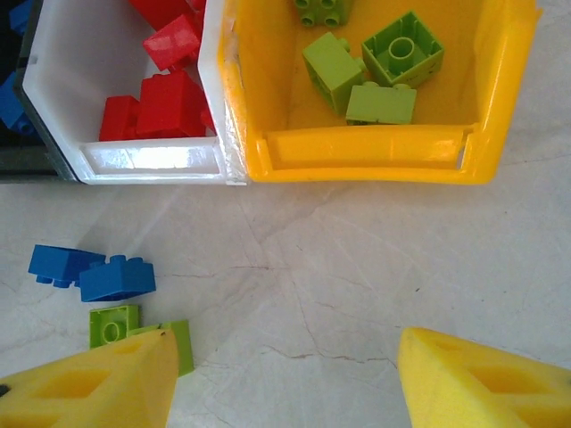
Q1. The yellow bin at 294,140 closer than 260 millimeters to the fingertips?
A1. Yes.

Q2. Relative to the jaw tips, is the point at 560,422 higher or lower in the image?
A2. Lower.

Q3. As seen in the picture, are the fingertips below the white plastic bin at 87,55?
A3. Yes.

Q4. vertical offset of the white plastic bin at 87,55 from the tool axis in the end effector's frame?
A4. 2.6 inches up.

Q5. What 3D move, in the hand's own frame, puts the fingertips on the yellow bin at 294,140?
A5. 0.2 inches right, then 1.2 inches up, then 4.0 inches forward.

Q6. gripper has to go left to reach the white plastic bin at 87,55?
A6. Yes.

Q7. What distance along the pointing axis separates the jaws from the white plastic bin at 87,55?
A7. 6.8 inches.

